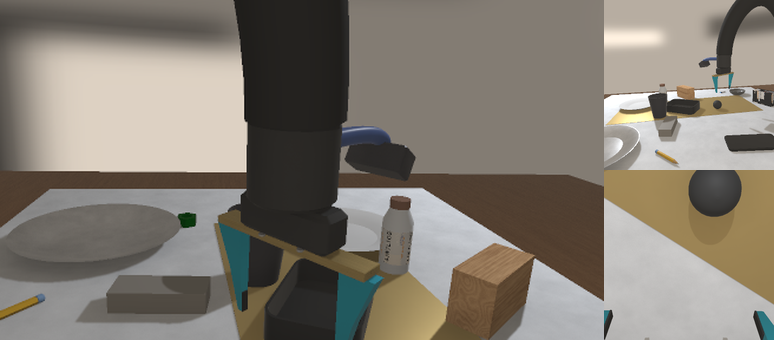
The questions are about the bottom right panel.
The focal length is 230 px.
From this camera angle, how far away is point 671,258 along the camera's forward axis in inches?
9.65

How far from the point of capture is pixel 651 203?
0.213 meters

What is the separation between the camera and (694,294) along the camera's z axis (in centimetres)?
27.0

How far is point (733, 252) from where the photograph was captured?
24.0cm

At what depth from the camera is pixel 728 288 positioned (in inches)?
10.46

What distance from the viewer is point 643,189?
20.6cm

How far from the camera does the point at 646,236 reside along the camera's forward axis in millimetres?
231

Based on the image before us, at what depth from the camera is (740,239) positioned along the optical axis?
232 millimetres
